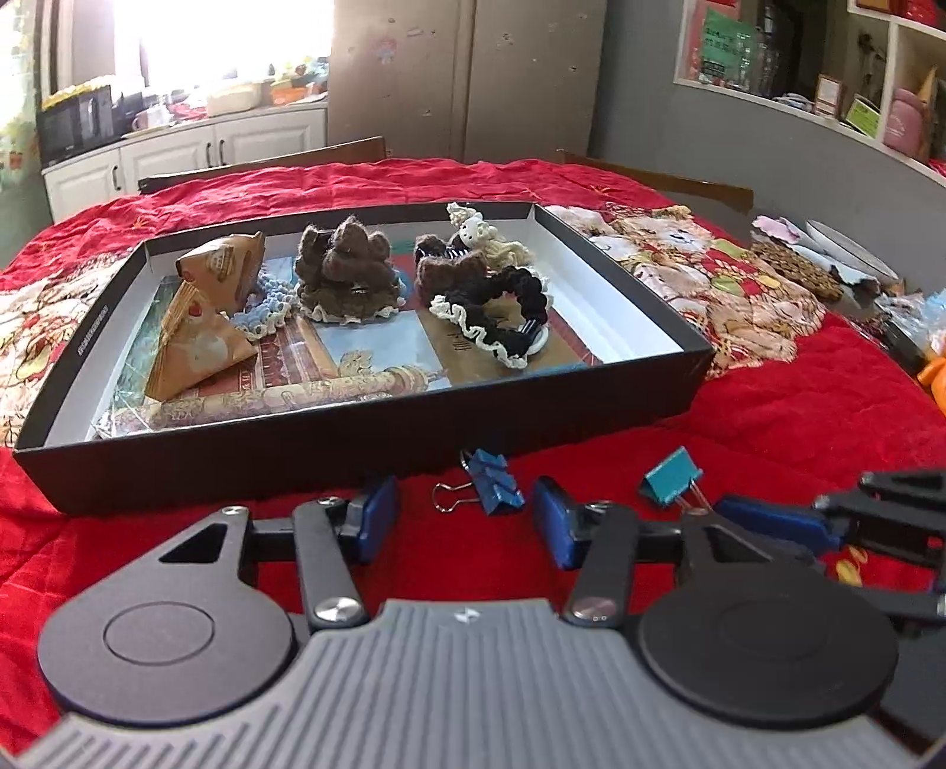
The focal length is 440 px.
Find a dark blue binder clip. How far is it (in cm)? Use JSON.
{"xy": [497, 490], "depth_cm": 16.1}
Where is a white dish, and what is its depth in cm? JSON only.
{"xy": [829, 238], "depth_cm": 53.2}
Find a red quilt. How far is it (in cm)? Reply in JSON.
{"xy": [796, 430], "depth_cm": 20.5}
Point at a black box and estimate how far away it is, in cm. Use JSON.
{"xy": [310, 449], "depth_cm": 14.6}
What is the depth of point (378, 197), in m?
0.44
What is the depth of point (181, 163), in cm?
133.2
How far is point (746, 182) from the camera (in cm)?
88.1
